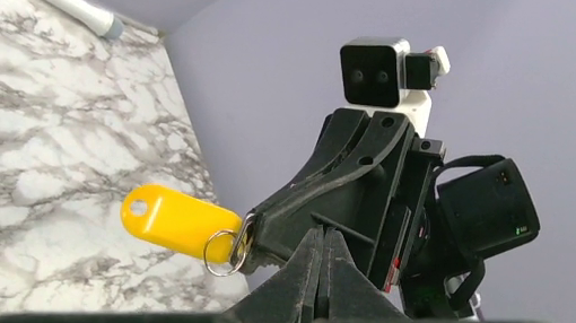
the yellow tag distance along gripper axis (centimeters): 2
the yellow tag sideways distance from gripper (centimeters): 6 to the left
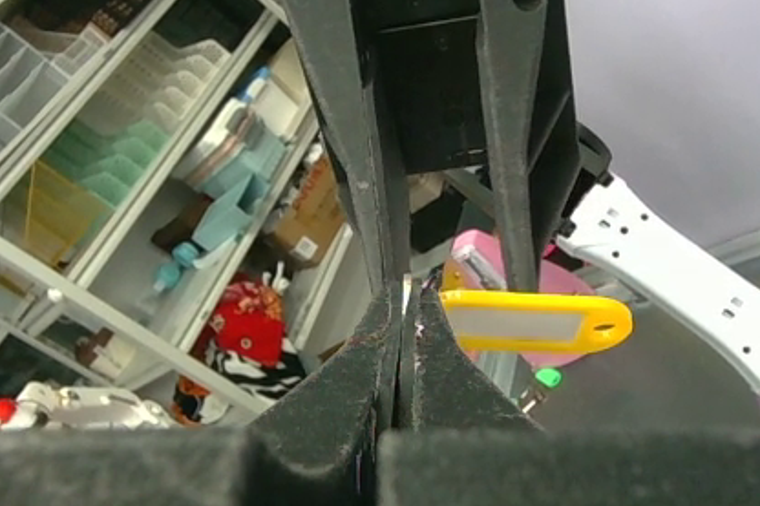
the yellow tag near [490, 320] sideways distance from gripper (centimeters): 2 to the right
